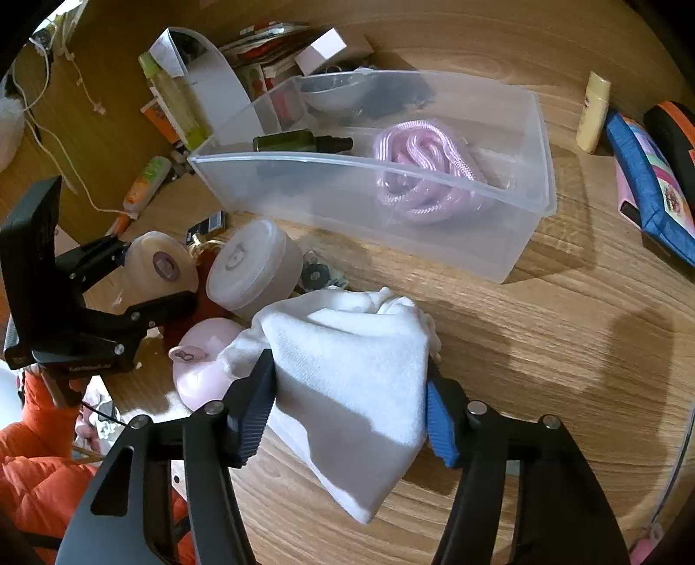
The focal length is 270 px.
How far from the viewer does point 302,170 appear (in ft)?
0.46

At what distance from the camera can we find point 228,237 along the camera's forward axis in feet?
0.73

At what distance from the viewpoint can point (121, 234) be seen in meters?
0.31

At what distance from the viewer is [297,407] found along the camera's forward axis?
0.10m

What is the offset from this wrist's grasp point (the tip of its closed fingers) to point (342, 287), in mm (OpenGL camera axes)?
(-2, 38, -31)

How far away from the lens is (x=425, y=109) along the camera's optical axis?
0.20 m

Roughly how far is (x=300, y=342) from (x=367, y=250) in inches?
3.59

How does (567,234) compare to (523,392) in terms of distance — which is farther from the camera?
(567,234)

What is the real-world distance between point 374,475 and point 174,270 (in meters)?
0.17

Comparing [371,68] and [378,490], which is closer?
[378,490]

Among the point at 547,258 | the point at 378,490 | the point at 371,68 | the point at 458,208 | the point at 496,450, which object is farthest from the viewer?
the point at 371,68

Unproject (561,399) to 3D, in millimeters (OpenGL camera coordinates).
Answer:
(119, -60, -102)

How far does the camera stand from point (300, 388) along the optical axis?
0.10m

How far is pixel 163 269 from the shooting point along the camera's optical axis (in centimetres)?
15.1

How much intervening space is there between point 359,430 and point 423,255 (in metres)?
0.11

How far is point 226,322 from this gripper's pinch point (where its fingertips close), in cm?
7.1

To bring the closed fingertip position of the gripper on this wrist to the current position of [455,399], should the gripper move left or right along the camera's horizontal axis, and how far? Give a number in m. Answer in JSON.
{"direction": "right", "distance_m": 0.036}

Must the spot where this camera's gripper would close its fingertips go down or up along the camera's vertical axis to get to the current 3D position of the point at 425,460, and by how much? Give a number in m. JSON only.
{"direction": "down", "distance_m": 0.048}

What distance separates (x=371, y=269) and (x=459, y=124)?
167 mm

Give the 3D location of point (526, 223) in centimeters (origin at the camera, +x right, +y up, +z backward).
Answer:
(7.8, 2.9, -9.3)

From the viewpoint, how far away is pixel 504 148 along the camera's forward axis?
0.19 meters

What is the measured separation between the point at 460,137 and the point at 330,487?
11.09 inches

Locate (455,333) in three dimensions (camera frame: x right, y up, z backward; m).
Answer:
(0.062, -0.024, -0.138)

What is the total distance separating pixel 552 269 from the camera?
137mm

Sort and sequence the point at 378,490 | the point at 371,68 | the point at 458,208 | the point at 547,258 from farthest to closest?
1. the point at 371,68
2. the point at 547,258
3. the point at 458,208
4. the point at 378,490

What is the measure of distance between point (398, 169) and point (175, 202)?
12.45 inches

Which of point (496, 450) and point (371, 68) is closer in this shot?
point (496, 450)
